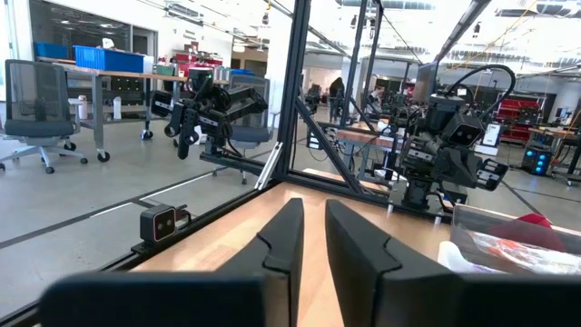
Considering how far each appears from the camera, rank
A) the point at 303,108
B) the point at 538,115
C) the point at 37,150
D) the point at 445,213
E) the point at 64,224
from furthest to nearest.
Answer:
the point at 538,115 > the point at 37,150 > the point at 64,224 > the point at 303,108 > the point at 445,213

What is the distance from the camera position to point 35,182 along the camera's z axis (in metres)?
2.597

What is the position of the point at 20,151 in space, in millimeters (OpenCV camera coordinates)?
(-2662, -103, 2888)

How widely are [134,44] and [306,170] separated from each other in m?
5.571

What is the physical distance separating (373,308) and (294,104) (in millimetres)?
753

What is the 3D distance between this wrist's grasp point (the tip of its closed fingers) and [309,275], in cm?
35.5

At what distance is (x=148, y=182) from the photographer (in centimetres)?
290.6

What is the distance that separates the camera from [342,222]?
85 millimetres

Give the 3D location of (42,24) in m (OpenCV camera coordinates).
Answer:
(-3.509, -1.938, 4.148)

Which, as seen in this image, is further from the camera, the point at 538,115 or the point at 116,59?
the point at 538,115

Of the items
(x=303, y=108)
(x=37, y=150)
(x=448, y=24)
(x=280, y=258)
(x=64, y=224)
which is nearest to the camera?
(x=280, y=258)

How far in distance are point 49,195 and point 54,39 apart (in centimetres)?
320.9

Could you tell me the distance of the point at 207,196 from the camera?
2750 millimetres

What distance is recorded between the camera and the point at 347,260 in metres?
0.081

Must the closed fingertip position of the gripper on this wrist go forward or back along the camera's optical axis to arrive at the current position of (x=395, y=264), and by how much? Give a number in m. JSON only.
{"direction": "back", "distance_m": 0.047}

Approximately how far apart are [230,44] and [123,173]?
351.8 centimetres

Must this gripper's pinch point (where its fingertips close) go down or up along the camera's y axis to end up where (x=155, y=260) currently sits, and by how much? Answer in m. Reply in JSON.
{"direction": "down", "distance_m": 0.123}

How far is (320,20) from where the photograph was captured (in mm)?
5000

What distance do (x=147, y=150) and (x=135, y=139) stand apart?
70.3cm

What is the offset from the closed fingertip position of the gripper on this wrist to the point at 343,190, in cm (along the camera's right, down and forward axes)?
(13.1, 5.6, 66.4)

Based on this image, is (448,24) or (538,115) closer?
(448,24)

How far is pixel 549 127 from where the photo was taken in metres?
4.881

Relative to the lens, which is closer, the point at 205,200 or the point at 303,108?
the point at 303,108

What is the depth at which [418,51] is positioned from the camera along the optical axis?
4.787 metres

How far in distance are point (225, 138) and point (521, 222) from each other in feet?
2.370

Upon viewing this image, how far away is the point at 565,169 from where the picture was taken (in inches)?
206.43

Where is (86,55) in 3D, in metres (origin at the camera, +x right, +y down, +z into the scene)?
(-2.160, -1.126, 3.108)
